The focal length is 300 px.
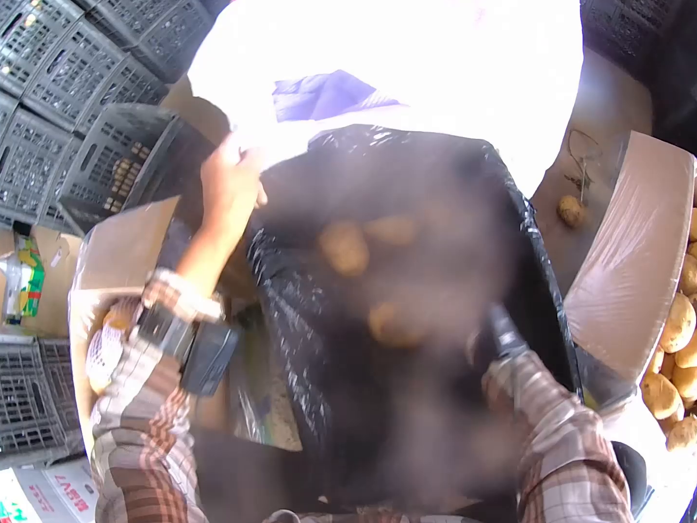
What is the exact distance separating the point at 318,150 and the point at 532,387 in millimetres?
395

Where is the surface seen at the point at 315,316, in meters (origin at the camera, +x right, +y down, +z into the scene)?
(-0.049, 0.082, 0.436)

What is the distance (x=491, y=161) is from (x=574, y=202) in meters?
0.376

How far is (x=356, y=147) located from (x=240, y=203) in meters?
0.213

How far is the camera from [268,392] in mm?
541

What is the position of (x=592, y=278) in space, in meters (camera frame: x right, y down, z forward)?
(0.326, 0.015, 0.300)

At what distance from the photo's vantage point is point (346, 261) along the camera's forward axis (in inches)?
21.26

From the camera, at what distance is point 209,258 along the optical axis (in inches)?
10.04

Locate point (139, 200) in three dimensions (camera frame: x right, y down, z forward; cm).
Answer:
(-41.9, -13.2, 48.4)

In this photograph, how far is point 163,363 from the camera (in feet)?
0.682

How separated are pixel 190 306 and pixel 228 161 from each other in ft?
0.467

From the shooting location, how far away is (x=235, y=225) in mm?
275

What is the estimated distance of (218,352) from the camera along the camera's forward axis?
0.222 metres

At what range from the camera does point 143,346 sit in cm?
20.3

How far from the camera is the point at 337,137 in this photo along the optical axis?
385mm

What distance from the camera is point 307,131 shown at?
1.284 ft
